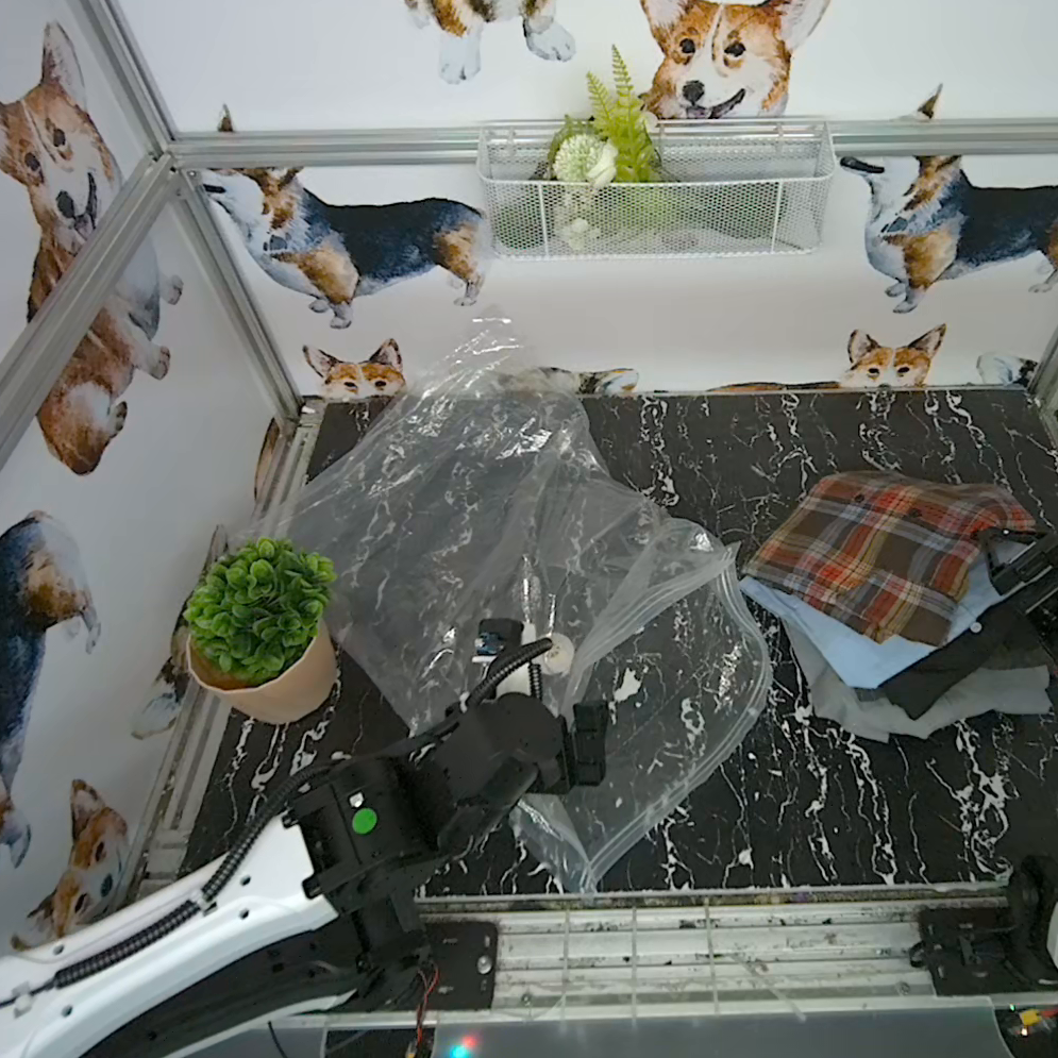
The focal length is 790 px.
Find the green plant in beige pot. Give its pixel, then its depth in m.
(261, 642), 0.825 m
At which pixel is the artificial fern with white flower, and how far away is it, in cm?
(616, 144), 83.2 cm
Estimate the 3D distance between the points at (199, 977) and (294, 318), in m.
0.879
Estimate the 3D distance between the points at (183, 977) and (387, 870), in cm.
12.3
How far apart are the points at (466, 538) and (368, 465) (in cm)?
19.3
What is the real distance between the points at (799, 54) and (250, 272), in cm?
76.3
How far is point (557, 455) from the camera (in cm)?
115.6
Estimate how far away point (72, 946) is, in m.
0.454
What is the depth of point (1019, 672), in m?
0.891
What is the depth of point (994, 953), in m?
0.752
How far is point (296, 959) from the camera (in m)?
0.603
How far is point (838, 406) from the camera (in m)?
1.243
